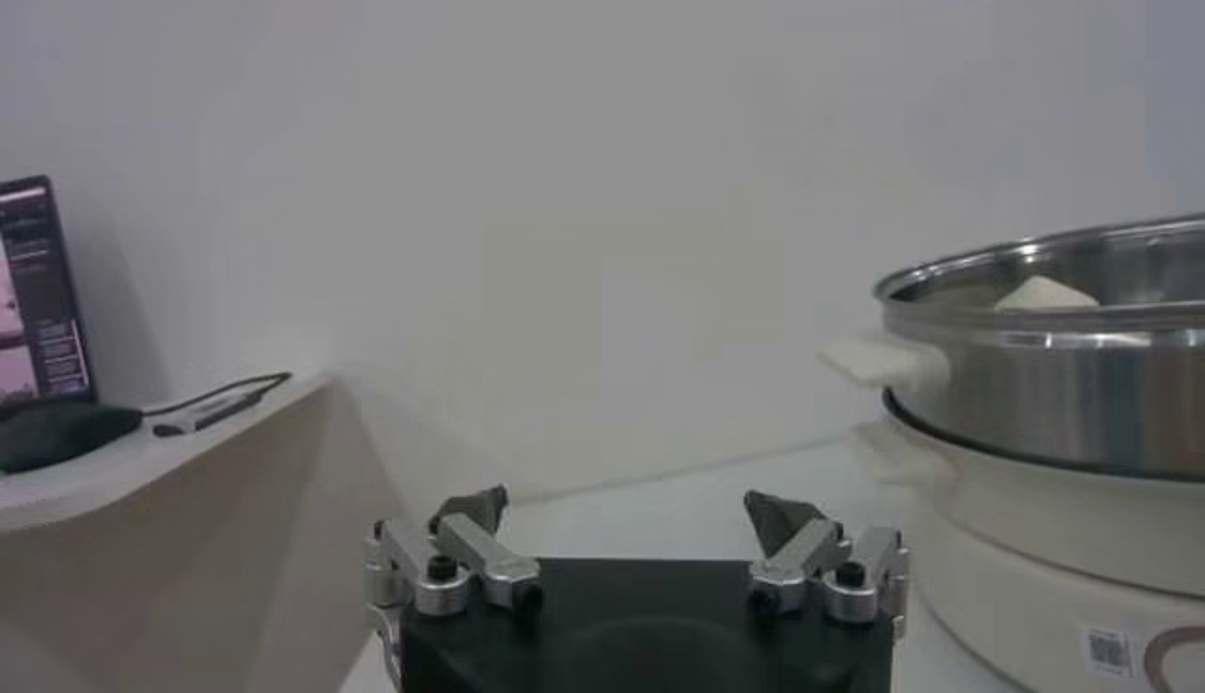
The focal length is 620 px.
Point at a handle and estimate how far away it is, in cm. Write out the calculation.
Pixel: (880, 360)
Opposite edges: (819, 354), (947, 366)
Span in pixels = sqrt((947 - 819)**2 + (366 - 354)**2) = 129 px
True span ~ 7.4 cm
Distance from the camera = focal length * true span / span in pixels = 620 * 7.4 / 129 = 35.6 cm
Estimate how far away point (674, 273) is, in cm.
68.5
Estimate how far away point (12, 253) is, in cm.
64.6
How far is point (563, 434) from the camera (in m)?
0.723
